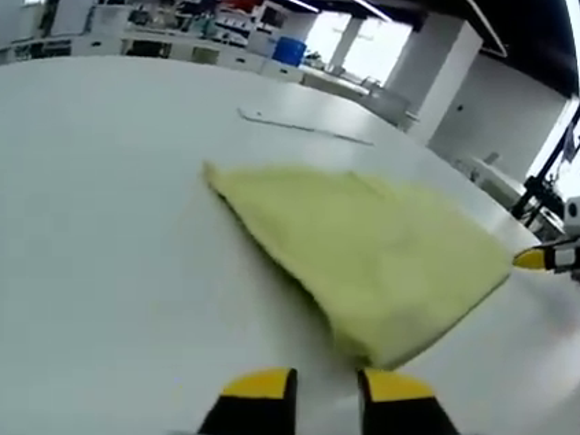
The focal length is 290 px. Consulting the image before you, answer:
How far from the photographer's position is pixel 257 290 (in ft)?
0.536

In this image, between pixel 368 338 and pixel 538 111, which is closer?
pixel 368 338

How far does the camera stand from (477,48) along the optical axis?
3379 millimetres

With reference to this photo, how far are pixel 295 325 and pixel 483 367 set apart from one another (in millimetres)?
148

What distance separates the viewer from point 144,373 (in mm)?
101

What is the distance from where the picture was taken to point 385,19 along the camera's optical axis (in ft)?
15.841

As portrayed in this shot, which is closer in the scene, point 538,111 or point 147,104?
point 147,104

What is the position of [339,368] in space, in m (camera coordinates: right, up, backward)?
(0.024, -0.078, -0.134)

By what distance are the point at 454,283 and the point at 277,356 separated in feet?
0.623

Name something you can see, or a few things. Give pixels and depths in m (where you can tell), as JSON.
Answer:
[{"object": "folded yellow garment", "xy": [365, 251], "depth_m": 0.222}, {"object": "white table", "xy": [40, 229]}]

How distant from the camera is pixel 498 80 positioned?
361.5 cm

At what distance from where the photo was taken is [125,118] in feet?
1.019

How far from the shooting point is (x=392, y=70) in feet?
15.218

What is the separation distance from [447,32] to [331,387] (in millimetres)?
4879

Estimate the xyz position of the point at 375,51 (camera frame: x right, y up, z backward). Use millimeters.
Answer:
(1637, 3524, -5143)

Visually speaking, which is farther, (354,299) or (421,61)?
(421,61)

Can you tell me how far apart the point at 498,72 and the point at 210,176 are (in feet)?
18.184

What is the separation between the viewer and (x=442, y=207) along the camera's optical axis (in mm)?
392
